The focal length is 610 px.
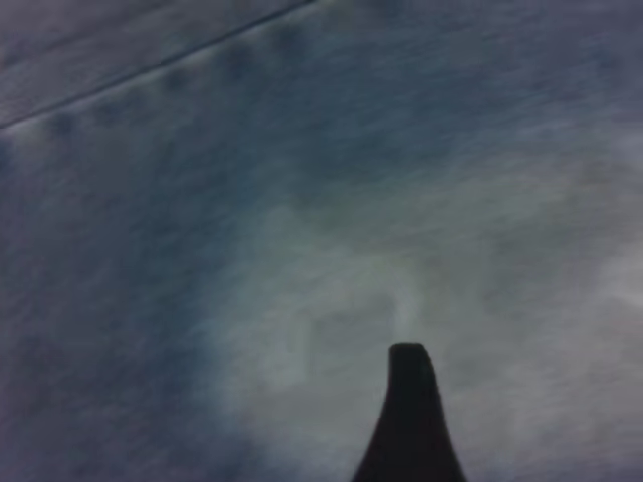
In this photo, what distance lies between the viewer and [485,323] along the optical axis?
7.46 inches

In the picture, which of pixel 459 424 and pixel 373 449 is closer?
pixel 373 449

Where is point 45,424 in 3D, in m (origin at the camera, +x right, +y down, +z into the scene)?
(-0.101, 0.063, 0.222)

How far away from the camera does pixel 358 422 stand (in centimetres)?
19.6

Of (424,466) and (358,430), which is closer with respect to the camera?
(424,466)

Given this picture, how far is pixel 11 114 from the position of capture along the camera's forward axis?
0.23 meters

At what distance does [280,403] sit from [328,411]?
0.02 metres

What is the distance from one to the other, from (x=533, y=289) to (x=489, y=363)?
0.085 ft

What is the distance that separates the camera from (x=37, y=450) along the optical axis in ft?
0.73

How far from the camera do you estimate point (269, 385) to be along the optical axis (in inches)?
8.02

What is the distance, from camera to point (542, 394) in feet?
0.61

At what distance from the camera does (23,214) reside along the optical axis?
231 mm

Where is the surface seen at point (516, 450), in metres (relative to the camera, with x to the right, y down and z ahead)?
(0.056, 0.061, 0.186)

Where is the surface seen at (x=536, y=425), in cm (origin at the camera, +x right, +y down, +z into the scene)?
(6.2, 5.3, 18.5)

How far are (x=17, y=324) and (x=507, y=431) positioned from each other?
17.5cm

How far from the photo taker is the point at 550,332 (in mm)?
186

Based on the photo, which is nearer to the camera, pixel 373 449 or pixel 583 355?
pixel 373 449

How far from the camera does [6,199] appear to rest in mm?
233

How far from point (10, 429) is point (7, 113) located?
0.382ft

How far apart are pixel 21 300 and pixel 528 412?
0.18m
